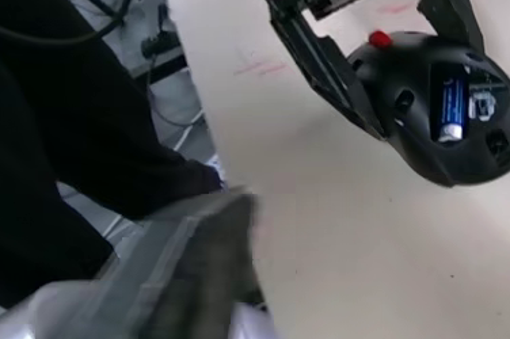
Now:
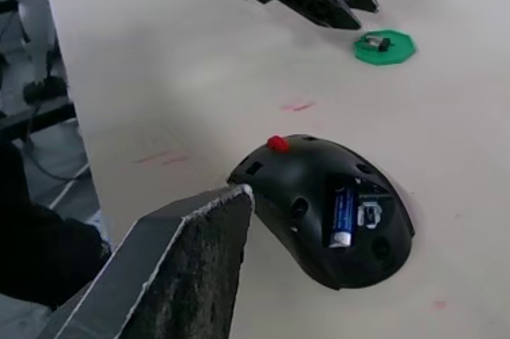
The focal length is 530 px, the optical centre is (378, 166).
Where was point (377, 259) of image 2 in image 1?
[493, 153]
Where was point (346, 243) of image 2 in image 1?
[457, 136]
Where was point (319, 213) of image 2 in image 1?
[426, 106]
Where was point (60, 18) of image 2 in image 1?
out of view
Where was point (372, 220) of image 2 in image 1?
[485, 112]
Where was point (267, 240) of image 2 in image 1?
[372, 142]
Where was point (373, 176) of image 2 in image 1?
[485, 64]
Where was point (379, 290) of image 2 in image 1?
[497, 186]
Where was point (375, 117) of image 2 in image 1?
[481, 11]
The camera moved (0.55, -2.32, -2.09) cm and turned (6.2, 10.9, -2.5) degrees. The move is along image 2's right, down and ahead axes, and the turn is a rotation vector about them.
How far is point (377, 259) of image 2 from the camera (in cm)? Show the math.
Same point in image 1: (493, 153)
Lens distortion: small
Without the rotation = (493, 153) rotated by (-6.2, -10.9, 2.5) degrees = (390, 213)
Parallax in y = 213 - 259 = -46 px
Pixels from centre = 213 - 166 = 47 px
Depth = (focal length · move down - pixels from centre · move ahead) / parallax = (530 · (-2.32) - 47 · (-2.09)) / (-46) = (-1229.6 - (-98.23)) / (-46) = -1131.37 / (-46) = 24.6 cm
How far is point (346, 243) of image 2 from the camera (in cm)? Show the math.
Same point in image 1: (457, 136)
Lens distortion: small
Without the rotation = (457, 136) rotated by (-6.2, -10.9, 2.5) degrees = (355, 195)
Parallax in y = 195 - 243 = -48 px
Pixels from centre = 195 - 166 = 29 px
Depth = (focal length · move down - pixels from centre · move ahead) / parallax = (530 · (-2.32) - 29 · (-2.09)) / (-48) = (-1229.6 - (-60.61)) / (-48) = -1168.99 / (-48) = 24.4 cm
